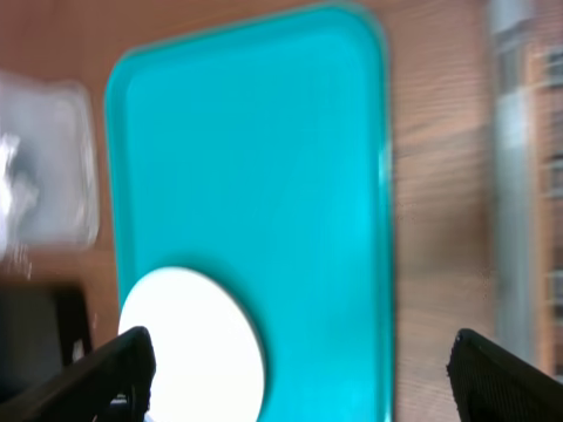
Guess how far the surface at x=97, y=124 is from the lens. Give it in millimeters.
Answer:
451 mm
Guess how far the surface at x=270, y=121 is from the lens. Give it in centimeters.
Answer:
34.4 cm
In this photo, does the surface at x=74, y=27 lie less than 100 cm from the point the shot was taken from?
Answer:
yep
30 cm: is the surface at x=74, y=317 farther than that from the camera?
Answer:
yep
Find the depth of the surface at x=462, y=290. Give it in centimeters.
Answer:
28.0 cm
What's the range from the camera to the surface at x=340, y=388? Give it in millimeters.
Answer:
335 mm
